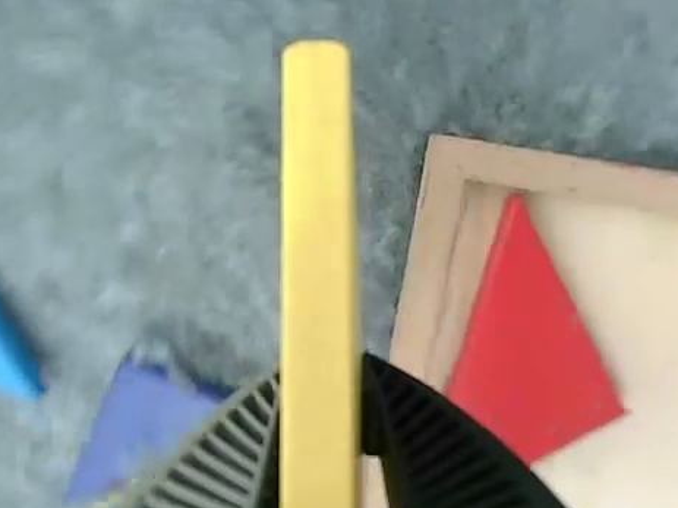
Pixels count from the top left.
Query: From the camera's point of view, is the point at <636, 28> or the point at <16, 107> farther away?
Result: the point at <16, 107>
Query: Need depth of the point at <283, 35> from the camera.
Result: approx. 18.3 cm
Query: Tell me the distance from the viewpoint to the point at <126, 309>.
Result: approx. 20.1 cm
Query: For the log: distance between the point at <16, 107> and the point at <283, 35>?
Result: approx. 7.9 cm
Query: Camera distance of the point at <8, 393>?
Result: approx. 21.0 cm
